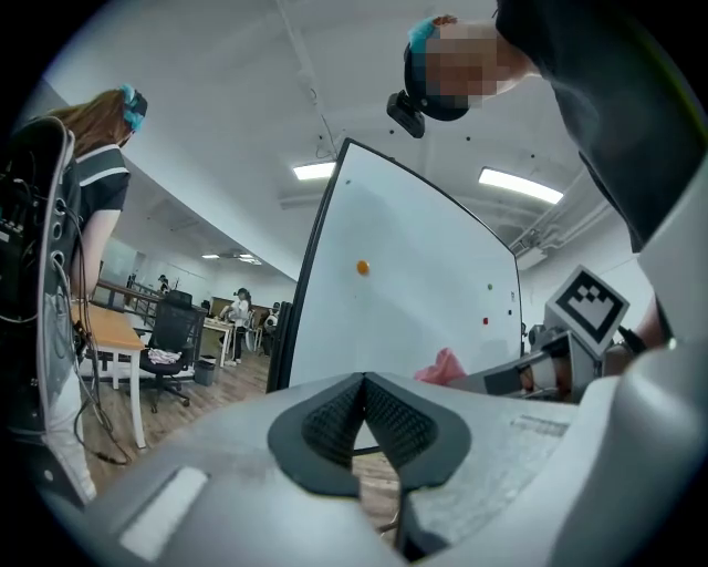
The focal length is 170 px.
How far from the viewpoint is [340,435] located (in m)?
0.07

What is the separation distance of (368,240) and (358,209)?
93mm

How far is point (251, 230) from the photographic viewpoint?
2958 mm

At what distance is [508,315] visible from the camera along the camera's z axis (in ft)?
2.31

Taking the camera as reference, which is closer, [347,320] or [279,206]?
[347,320]

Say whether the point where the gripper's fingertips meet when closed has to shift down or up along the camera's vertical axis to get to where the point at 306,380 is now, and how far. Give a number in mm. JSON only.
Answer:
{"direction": "down", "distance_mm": 139}

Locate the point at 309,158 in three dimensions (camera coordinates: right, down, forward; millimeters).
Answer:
(-759, -1969, 2189)

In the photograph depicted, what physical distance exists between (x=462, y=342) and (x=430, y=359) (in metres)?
0.17

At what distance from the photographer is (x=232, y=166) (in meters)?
2.14

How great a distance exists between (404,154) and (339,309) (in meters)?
2.68

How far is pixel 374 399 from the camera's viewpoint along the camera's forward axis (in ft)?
0.29

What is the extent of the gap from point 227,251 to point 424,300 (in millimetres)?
5107

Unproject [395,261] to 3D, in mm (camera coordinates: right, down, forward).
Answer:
(102, -63, 444)

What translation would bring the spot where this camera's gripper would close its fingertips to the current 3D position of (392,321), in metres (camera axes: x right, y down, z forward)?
(0.078, 0.039, 0.297)

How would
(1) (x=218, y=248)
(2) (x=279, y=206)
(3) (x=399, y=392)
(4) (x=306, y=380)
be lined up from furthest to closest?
1. (1) (x=218, y=248)
2. (2) (x=279, y=206)
3. (4) (x=306, y=380)
4. (3) (x=399, y=392)

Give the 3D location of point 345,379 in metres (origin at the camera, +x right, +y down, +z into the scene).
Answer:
(-0.008, 0.059, 0.095)

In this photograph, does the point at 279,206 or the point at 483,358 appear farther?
the point at 279,206

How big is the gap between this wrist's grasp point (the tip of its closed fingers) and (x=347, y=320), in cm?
25.5

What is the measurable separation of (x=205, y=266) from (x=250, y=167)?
10.533ft

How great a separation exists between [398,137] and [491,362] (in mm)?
2666

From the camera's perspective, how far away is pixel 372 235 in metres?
0.43

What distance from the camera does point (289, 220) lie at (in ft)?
11.50

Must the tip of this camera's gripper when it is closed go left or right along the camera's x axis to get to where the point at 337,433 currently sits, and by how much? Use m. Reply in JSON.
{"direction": "left", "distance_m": 0.019}

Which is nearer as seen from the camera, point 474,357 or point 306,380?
point 306,380

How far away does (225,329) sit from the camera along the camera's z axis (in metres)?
2.48

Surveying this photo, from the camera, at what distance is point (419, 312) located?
44.8 centimetres

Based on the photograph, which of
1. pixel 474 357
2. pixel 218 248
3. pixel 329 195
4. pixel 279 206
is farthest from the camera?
pixel 218 248
